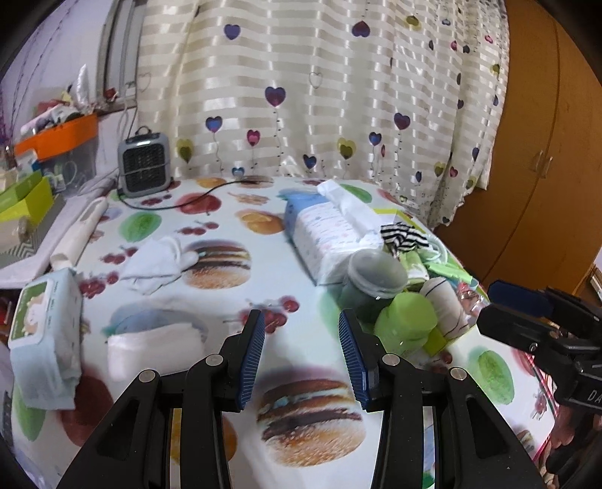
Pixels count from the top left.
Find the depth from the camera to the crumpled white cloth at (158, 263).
225 mm.
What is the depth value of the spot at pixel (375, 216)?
279 mm.
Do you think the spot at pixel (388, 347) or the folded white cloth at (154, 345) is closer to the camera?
The folded white cloth at (154, 345).
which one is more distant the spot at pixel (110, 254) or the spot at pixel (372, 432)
The spot at pixel (110, 254).
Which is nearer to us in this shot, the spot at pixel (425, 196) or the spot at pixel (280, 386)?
The spot at pixel (280, 386).
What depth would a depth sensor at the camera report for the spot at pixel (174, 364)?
167 mm.
